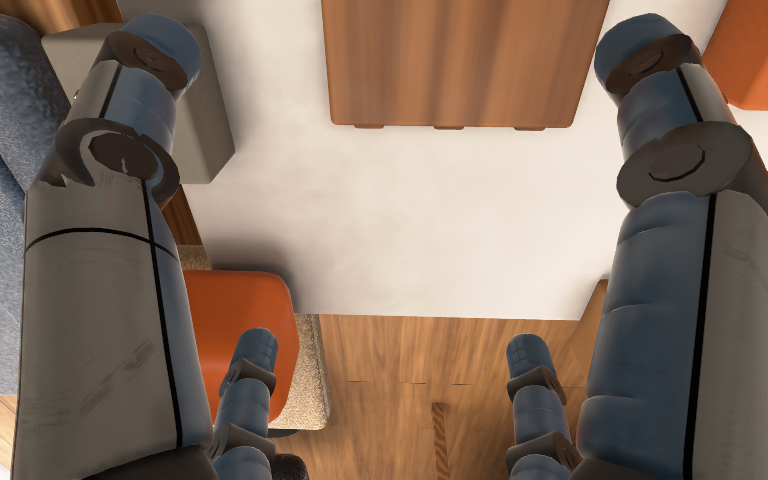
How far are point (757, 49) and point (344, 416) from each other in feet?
6.686

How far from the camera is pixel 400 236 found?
0.382 m

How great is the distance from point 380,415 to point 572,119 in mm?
1914

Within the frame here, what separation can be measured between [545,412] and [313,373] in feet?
2.115

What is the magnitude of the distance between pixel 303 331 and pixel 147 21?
0.593m

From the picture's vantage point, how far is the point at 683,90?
68 millimetres

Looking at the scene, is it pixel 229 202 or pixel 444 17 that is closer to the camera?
pixel 444 17

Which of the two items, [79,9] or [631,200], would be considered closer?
[631,200]

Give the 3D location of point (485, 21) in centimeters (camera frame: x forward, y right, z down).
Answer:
(25.5, 6.8, -14.6)

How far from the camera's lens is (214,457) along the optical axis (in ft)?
0.384

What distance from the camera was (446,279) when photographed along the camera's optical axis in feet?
1.360

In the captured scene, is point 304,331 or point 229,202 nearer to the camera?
point 229,202

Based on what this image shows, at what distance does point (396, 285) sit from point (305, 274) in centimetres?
10.1

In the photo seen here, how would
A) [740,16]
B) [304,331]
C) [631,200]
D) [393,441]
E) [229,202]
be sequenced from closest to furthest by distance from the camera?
[631,200], [740,16], [229,202], [304,331], [393,441]

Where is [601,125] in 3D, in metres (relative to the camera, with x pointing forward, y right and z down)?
(0.309, 0.176, -0.093)

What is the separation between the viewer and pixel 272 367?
6.43 inches

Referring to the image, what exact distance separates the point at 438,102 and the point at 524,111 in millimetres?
66

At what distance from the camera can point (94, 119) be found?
2.43 inches

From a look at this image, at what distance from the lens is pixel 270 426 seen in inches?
32.73

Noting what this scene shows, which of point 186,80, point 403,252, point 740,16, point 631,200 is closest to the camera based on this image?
point 631,200

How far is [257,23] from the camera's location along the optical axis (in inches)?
10.72

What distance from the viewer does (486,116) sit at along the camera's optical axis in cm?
29.3

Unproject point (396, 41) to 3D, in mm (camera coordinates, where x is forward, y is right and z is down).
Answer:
(264, 9, -137)
